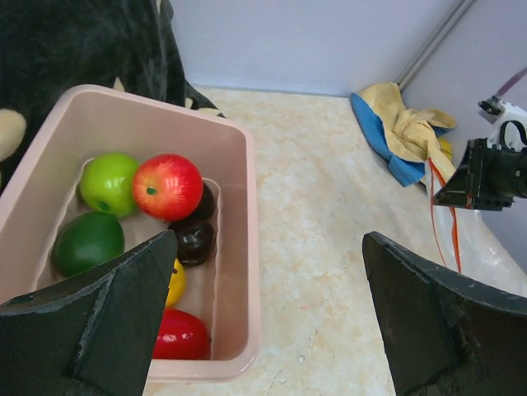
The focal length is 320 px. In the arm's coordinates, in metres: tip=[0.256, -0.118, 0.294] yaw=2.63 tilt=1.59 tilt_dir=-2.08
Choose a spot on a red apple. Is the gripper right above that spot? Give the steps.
Red apple: at (167, 186)
Going straight down, the gripper lands at: (193, 360)
Offset right in the picture ≈ -0.062 m
Offset up in the picture ≈ 0.156 m
Picture right, in the arm's axes = (cos(yaw), sin(yaw)) = (cos(2.63), sin(2.63)) = (-0.872, 0.490)
Picture up, in the arm's axes = (-sin(yaw), cos(yaw)) = (-0.490, -0.872)
Move = offset right · picture right + offset up · picture up = -0.062 · (-0.872, 0.490) + 0.156 · (-0.490, -0.872) = (-0.022, -0.166) m
New position = tip + move = (0.256, -0.118) + (-0.022, -0.166) = (0.234, -0.284) m
Distance to move = √((-0.022)² + (-0.166)²) = 0.167 m
Lined up (within 0.02 m)? 0.167 ≥ 0.02, so no
